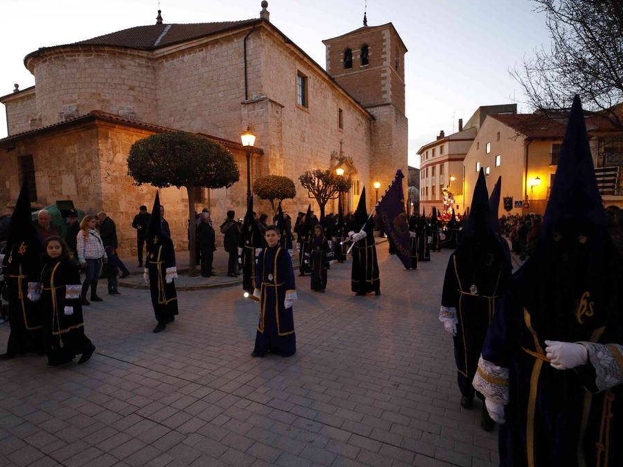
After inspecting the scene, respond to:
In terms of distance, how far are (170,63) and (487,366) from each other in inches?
912

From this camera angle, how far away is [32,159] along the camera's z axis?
15.7 metres

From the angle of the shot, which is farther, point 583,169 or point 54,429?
point 54,429

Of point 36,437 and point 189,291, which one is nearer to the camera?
point 36,437

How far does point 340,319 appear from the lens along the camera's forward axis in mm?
6981

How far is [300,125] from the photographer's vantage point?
23.0 m

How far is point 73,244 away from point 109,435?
22.7ft

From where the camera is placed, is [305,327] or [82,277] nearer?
[305,327]

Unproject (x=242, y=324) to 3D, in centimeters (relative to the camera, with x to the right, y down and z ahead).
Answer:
(-121, 158, 653)

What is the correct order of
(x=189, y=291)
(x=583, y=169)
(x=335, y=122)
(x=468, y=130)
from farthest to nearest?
(x=468, y=130)
(x=335, y=122)
(x=189, y=291)
(x=583, y=169)

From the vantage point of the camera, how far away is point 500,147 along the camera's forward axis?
32.6 m

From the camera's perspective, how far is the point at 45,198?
1539cm

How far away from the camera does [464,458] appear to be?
3107mm

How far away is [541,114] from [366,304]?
8.45 metres

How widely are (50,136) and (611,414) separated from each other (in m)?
18.5

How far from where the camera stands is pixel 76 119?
43.9 feet

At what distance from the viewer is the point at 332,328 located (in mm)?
6475

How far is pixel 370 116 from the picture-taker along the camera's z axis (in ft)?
116

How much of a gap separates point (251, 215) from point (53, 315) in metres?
4.48

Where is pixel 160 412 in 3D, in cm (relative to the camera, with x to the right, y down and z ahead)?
(-148, 174, 358)

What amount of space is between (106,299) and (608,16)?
43.9 ft

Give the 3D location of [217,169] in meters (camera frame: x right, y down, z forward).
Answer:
(-2.78, -1.89, 10.94)

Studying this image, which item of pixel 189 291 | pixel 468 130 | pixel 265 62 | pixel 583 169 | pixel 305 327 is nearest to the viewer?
pixel 583 169
